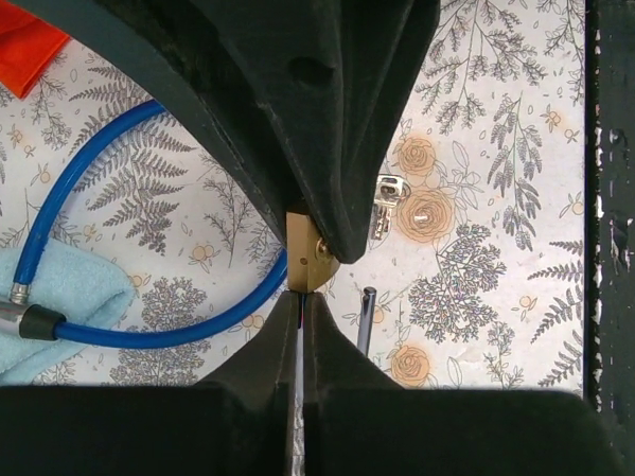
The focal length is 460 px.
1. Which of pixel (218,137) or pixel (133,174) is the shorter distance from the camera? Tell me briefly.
Pixel (218,137) is the nearer one.
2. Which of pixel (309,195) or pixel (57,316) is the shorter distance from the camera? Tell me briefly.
Pixel (309,195) is the nearer one.
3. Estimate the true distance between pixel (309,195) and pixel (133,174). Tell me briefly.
Straight line: 26.8 centimetres.
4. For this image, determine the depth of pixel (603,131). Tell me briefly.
About 31.3 centimetres.
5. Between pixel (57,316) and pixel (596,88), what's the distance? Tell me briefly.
Close to 41.0 centimetres.
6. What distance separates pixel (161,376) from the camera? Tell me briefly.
Depth: 33.2 centimetres.
